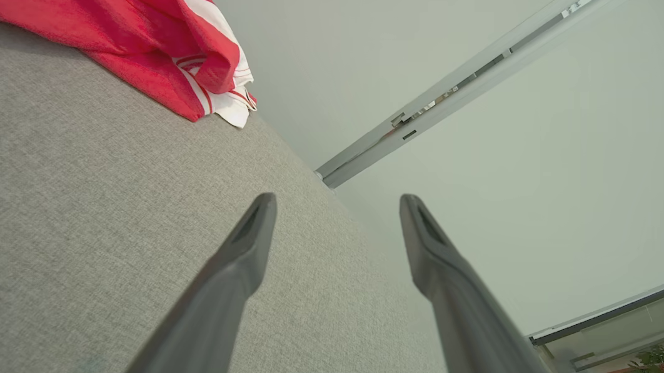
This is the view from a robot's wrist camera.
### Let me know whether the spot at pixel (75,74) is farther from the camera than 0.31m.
No

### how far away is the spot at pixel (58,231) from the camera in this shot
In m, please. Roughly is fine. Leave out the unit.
0.16

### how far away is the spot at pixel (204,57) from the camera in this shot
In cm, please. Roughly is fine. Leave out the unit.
28

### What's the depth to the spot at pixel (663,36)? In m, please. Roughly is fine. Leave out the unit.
0.58

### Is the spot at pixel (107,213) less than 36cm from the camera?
Yes

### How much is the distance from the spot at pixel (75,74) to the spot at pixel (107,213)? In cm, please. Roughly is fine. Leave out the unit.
12

